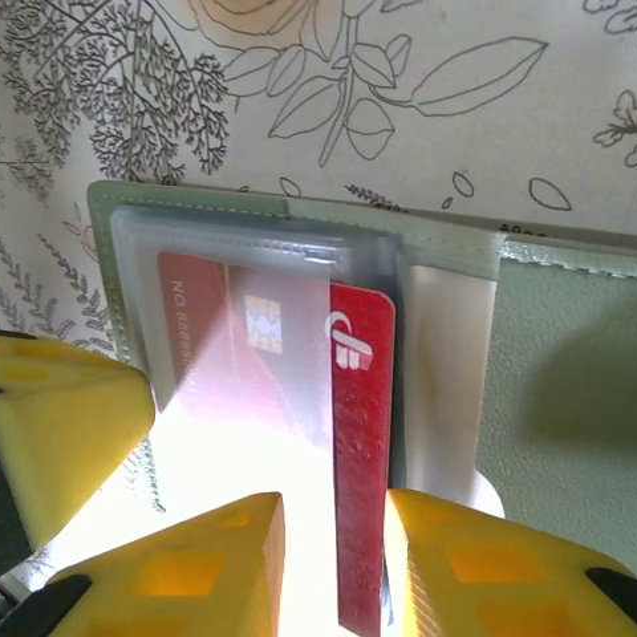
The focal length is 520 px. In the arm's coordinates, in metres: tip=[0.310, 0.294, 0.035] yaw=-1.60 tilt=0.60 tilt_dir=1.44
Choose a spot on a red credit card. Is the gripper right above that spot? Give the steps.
Red credit card: pixel (361, 324)
Spot straight below the gripper: (360, 488)
Gap right in the picture: about 0.000 m
Gap up in the picture: about 0.035 m
Picture right, in the arm's axes = (cos(yaw), sin(yaw)) = (cos(-1.60), sin(-1.60)) = (-0.029, -1.000)
Picture up, in the arm's axes = (-sin(yaw), cos(yaw)) = (1.000, -0.029)
Move = gap right * picture right + gap up * picture up = 0.000 * (-0.029, -1.000) + 0.035 * (1.000, -0.029) = (0.035, -0.001) m
Target = tip + move = (0.310, 0.294) + (0.035, -0.001) = (0.345, 0.293) m
Length of the move = sqrt(0.035^2 + (-0.001)^2) = 0.035 m
Lined up (within 0.02 m)? 0.035 >= 0.02, so no
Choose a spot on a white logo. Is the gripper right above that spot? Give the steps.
White logo: pixel (353, 354)
Spot straight below the gripper: (360, 488)
Gap right in the picture: about -0.002 m
Gap up in the picture: about 0.029 m
Picture right, in the arm's axes = (cos(yaw), sin(yaw)) = (cos(-1.60), sin(-1.60)) = (-0.029, -1.000)
Picture up, in the arm's axes = (-sin(yaw), cos(yaw)) = (1.000, -0.029)
Move = gap right * picture right + gap up * picture up = -0.002 * (-0.029, -1.000) + 0.029 * (1.000, -0.029) = (0.029, 0.001) m
Target = tip + move = (0.310, 0.294) + (0.029, 0.001) = (0.339, 0.295) m
Length of the move = sqrt(0.029^2 + 0.001^2) = 0.029 m
Lined up (within 0.02 m)? 0.029 >= 0.02, so no
